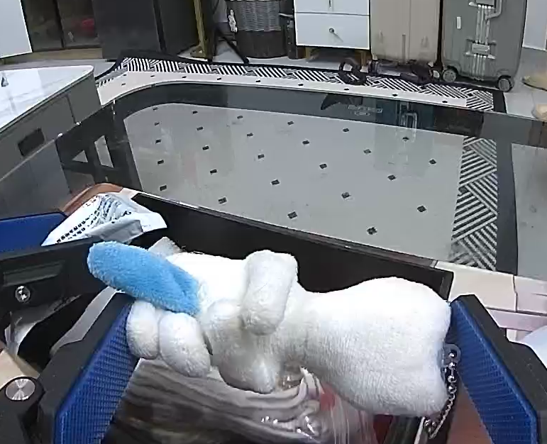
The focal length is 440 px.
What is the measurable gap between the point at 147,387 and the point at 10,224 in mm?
88

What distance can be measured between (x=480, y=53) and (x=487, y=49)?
33 mm

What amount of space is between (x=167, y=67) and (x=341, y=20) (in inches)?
36.04

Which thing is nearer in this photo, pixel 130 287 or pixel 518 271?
pixel 130 287

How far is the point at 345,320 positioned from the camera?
0.343ft

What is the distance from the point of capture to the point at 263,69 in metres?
1.897

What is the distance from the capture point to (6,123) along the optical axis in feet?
2.699

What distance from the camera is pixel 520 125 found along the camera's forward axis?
1.484 ft

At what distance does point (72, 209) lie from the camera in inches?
14.18

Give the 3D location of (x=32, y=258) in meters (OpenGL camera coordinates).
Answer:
(-0.077, -0.013, -0.124)

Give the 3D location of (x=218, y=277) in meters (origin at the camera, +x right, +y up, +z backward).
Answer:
(-0.014, -0.014, -0.112)

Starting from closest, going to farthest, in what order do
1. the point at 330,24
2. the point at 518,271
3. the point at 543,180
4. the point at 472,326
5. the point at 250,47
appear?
1. the point at 472,326
2. the point at 518,271
3. the point at 543,180
4. the point at 330,24
5. the point at 250,47

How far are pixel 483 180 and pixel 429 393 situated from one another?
0.341 metres

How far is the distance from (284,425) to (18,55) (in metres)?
3.457

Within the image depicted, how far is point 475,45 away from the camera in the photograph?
1502 mm

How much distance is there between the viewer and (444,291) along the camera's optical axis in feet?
0.567

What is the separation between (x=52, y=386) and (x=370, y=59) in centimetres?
193.4

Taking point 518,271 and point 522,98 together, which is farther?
point 522,98

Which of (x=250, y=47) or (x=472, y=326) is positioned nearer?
(x=472, y=326)

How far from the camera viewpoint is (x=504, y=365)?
0.261ft

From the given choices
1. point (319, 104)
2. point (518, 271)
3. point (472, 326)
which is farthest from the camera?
point (319, 104)

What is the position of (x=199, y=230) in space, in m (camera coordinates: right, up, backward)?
(-0.039, -0.005, -0.230)

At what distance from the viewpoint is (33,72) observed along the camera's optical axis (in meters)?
1.121
